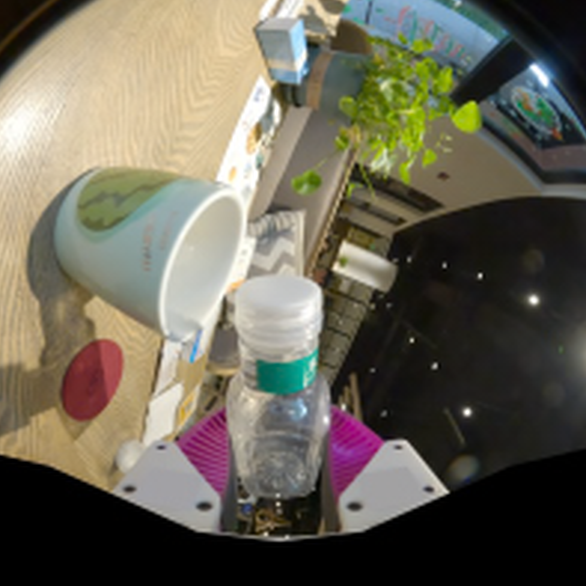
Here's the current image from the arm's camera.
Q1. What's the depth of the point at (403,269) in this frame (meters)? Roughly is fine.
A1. 5.01

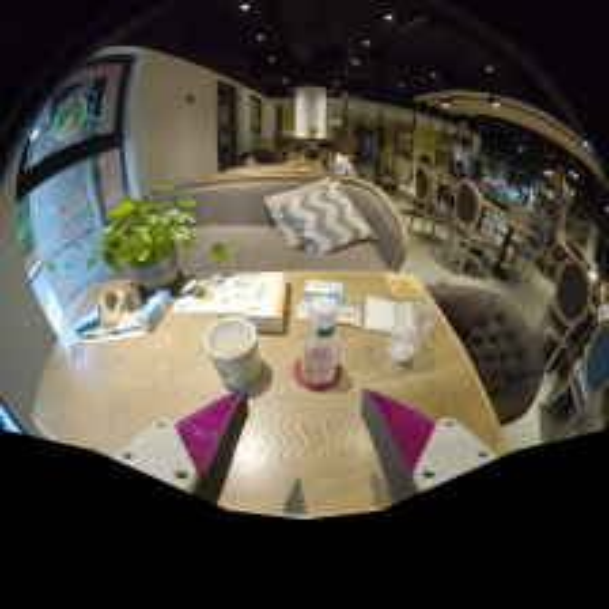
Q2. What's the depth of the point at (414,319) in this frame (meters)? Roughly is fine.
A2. 0.39

